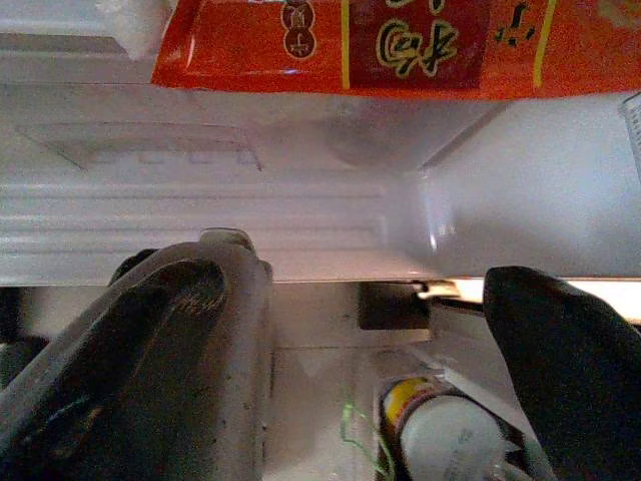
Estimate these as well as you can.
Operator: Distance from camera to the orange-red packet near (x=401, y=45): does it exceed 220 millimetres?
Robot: No.
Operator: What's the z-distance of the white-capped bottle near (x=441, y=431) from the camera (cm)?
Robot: Somewhere near 36 centimetres.
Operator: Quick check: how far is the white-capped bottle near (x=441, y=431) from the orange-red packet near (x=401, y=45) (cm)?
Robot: Somewhere around 34 centimetres.
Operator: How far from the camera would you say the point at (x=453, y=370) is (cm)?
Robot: About 39 centimetres from the camera.
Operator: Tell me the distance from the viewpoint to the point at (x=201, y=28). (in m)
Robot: Roughly 0.13 metres.
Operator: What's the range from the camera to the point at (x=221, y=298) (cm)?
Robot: 10 centimetres or so.
